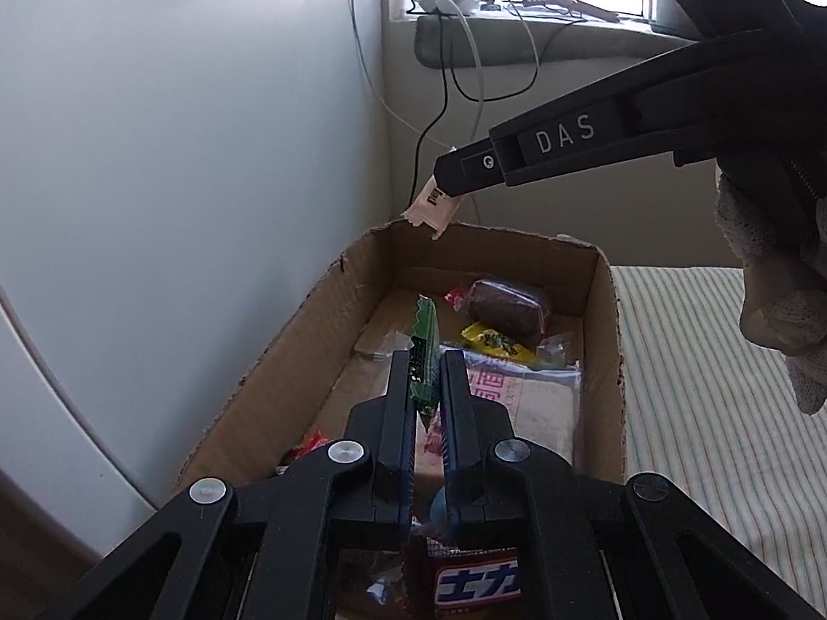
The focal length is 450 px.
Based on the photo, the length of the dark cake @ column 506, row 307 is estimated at 5.5 cm.
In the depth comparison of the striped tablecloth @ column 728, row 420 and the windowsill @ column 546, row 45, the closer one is the striped tablecloth.
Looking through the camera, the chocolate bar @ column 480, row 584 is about 13.1 cm away.
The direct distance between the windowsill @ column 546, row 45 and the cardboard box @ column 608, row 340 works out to 50.0 cm.
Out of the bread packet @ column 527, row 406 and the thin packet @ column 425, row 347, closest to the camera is the thin packet.
